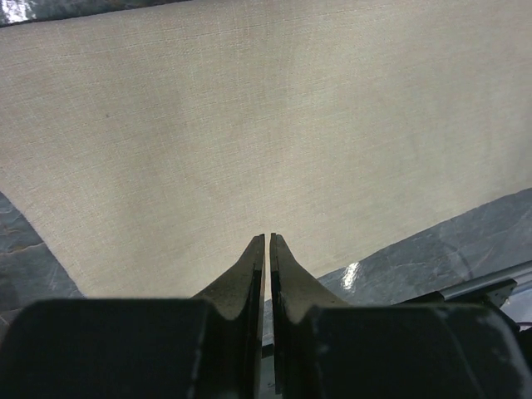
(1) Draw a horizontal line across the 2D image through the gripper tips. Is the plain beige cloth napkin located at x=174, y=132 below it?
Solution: No
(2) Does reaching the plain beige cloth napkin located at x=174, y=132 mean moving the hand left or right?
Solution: Left
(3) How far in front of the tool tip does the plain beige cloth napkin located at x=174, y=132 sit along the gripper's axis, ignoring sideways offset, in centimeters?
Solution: Approximately 7.5 cm
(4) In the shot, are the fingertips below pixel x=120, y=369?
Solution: No
